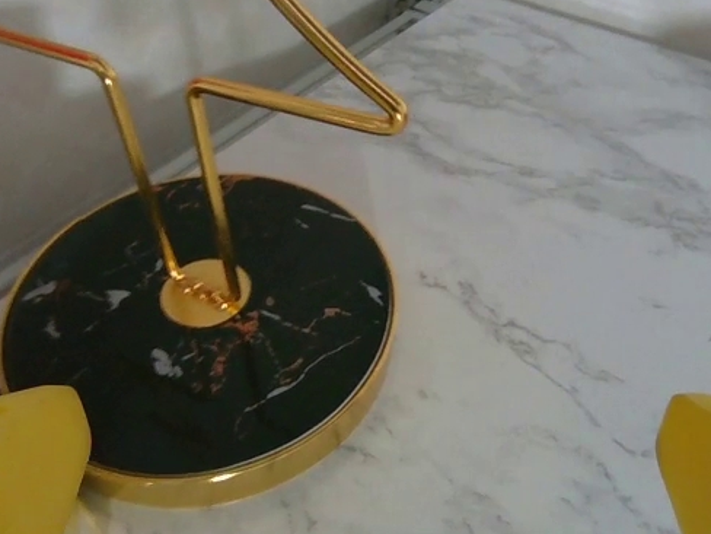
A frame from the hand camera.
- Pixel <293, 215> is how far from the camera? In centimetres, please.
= 26.1
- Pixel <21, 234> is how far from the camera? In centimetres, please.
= 31.2
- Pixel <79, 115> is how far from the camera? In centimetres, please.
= 31.3
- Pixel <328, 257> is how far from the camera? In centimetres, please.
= 24.5
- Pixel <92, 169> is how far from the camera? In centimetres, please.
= 33.1
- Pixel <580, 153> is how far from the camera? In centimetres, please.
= 33.8
